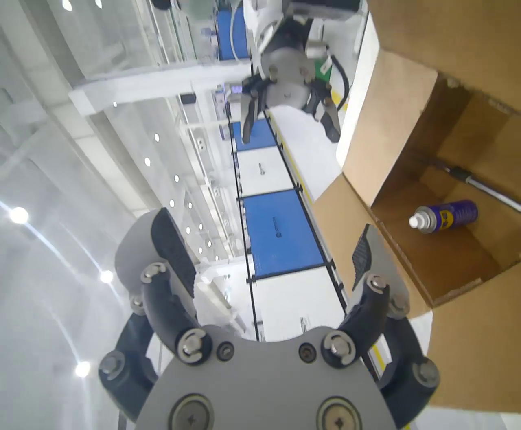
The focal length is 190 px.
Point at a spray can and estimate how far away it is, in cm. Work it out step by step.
Location: (447, 215)
Endpoints: (441, 204), (445, 229)
Size in pixels = √((445 - 441)² + (229 - 204)²) = 25 px
True size ≈ 4.1 cm
Depth = focal length × true size / size in pixels = 190 × 4.1 / 25 = 31.2 cm
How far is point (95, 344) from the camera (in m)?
5.997
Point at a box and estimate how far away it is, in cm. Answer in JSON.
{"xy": [415, 115], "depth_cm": 23.5}
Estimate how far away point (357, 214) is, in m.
0.393
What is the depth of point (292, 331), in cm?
212.4
